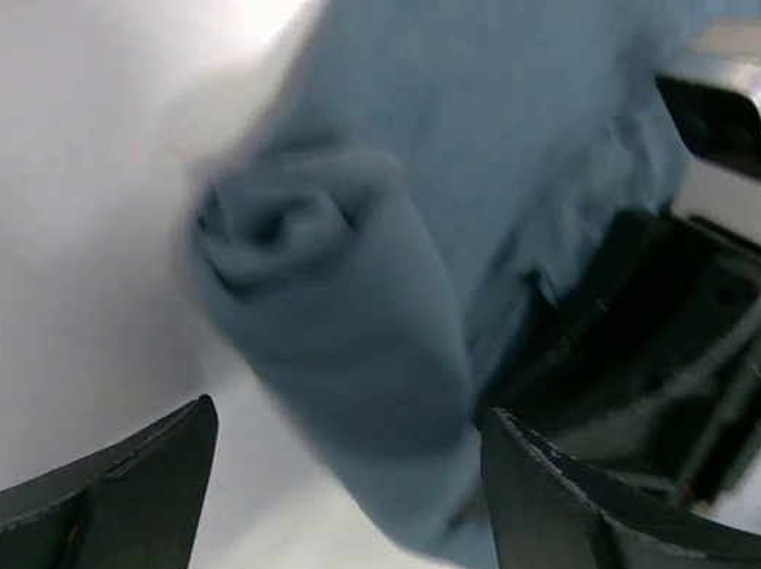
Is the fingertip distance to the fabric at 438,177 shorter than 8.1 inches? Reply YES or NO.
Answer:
YES
